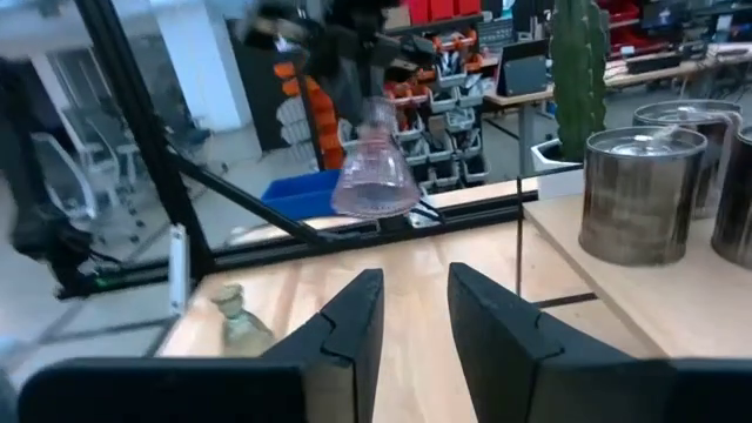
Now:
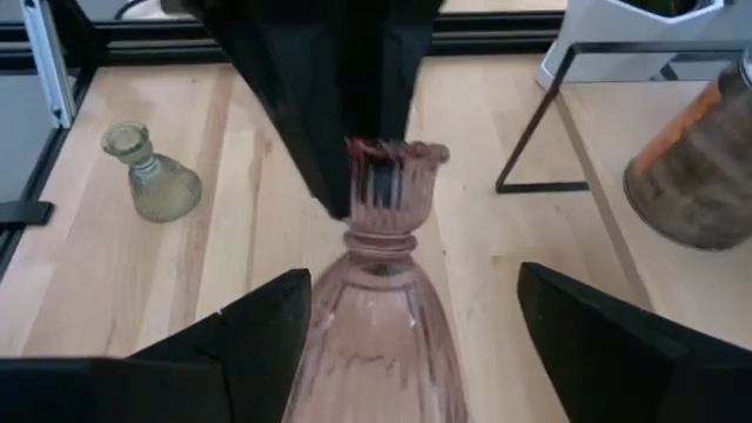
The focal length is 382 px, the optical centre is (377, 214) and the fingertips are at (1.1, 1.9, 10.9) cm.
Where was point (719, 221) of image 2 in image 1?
[638, 236]
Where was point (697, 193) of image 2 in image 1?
[612, 221]
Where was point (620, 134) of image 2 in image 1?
[572, 220]
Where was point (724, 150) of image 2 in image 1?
[604, 187]
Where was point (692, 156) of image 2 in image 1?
[594, 199]
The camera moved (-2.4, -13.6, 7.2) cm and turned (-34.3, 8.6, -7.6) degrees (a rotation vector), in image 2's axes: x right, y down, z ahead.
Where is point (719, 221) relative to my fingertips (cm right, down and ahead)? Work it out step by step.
Match in image 1: (638, 236)
Lens distortion: small
With the camera's turn undone = (638, 236) rotated by (34.3, -8.6, 7.6) degrees = (597, 30)
Parallax in y = 30 - 221 = -191 px
Pixels from centre = 30 - 214 = -184 px
Depth = (focal length * move down - pixels from centre * move ahead) / parallax = (382 * (-13.6) - (-184) * 7.2) / (-191) = (-5195.2 - (-1324.8)) / (-191) = -3870.4 / (-191) = 20.3 cm
Right of the camera: about 18.4 cm
Down from the camera: about 0.4 cm
From the fingertips = (right, down, depth) - fingertips = (18.4, 0.4, 20.3) - (1.1, 1.9, 10.9) = (17.3, -1.5, 9.4) cm
Between the fingers? no
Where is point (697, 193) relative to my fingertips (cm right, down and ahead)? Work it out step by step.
Match in image 1: (612, 221)
Lens distortion: small
With the camera's turn undone = (612, 221) rotated by (34.3, -8.6, 7.6) degrees = (580, 8)
Parallax in y = 8 - 193 = -185 px
Pixels from centre = 8 - 214 = -206 px
Depth = (focal length * move down - pixels from centre * move ahead) / parallax = (382 * (-13.6) - (-206) * 7.2) / (-185) = (-5195.2 - (-1483.2)) / (-185) = -3712 / (-185) = 20.1 cm
Right of the camera: about 17.1 cm
Down from the camera: about -1.2 cm
From the fingertips = (right, down, depth) - fingertips = (17.1, -1.2, 20.1) - (1.1, 1.9, 10.9) = (16.0, -3.1, 9.2) cm
Between the fingers? no
